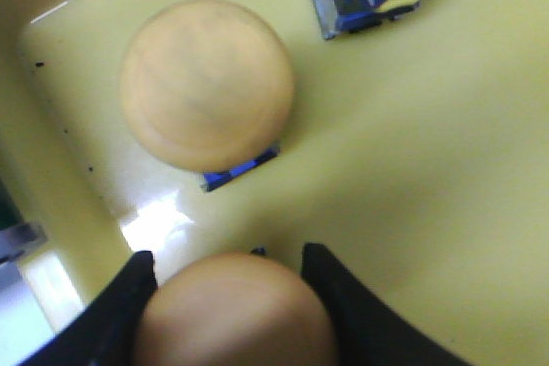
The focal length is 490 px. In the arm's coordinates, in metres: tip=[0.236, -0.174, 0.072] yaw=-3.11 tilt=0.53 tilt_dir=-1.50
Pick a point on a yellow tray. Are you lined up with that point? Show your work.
Yellow tray: pixel (412, 167)
Going straight down, the gripper lands at: (238, 286)
Gap right in the image ≈ 0.063 m
Gap up in the image ≈ 0.034 m
Image right, in the arm's axes = (cos(yaw), sin(yaw)) = (cos(-3.11), sin(-3.11)) = (-1.000, -0.032)
Image up, in the arm's axes = (-sin(yaw), cos(yaw)) = (0.032, -1.000)
Move = gap right * image right + gap up * image up = 0.063 * (-1.000, -0.032) + 0.034 * (0.032, -1.000) = (-0.062, -0.036) m
New position = tip + move = (0.236, -0.174) + (-0.062, -0.036) = (0.174, -0.210) m
Distance to move = sqrt((-0.062)^2 + (-0.036)^2) = 0.072 m
Lined up (within 0.02 m)? 0.072 >= 0.02, so no
